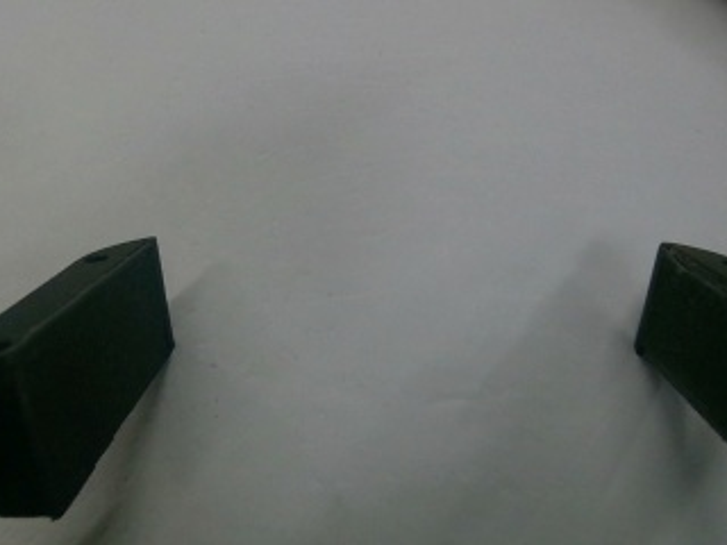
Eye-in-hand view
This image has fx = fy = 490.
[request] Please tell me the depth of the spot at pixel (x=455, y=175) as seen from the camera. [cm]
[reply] Its depth is about 11.4 centimetres.
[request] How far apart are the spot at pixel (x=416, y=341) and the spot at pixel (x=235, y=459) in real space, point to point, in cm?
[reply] Looks like 4.0 centimetres.
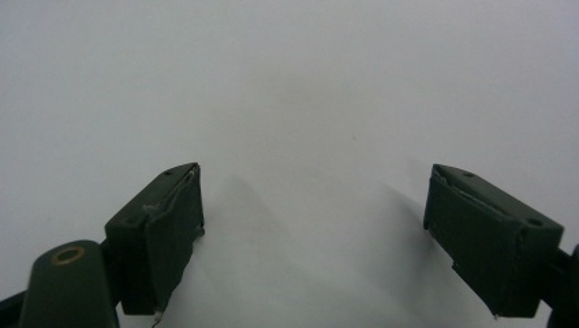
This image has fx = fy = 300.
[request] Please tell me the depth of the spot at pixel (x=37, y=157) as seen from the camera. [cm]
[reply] Its depth is about 11.3 centimetres.
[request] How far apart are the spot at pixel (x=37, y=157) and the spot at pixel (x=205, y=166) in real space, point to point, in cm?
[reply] Looks like 6.4 centimetres.
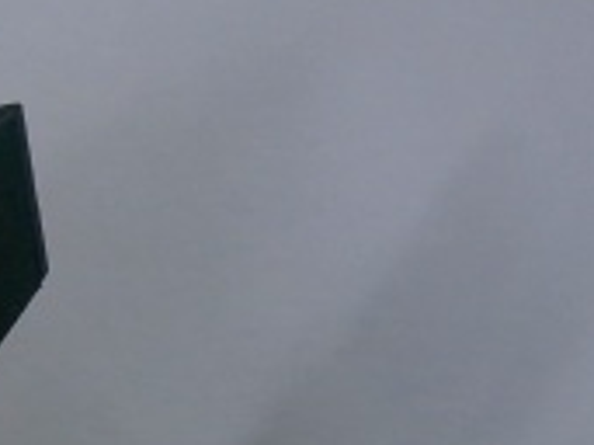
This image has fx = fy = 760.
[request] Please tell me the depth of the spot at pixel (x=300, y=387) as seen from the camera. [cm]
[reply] Its depth is about 16.0 centimetres.
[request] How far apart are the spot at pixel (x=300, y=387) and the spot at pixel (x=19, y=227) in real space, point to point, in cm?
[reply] Looks like 8.9 centimetres.
